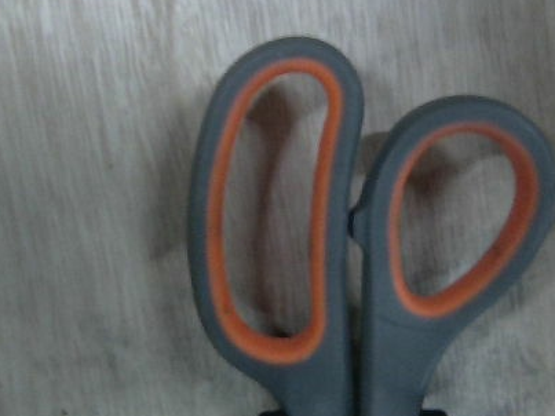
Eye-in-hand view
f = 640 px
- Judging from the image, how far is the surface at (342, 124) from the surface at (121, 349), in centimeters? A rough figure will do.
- 7 centimetres or so.
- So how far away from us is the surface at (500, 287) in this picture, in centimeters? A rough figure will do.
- About 14 centimetres from the camera.
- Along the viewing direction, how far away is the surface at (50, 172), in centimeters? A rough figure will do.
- Close to 14 centimetres.
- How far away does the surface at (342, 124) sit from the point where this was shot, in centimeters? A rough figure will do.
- Somewhere near 13 centimetres.
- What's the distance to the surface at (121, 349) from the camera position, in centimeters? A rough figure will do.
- Its depth is about 15 centimetres.
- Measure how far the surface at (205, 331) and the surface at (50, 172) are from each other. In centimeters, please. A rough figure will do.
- It's about 5 centimetres.
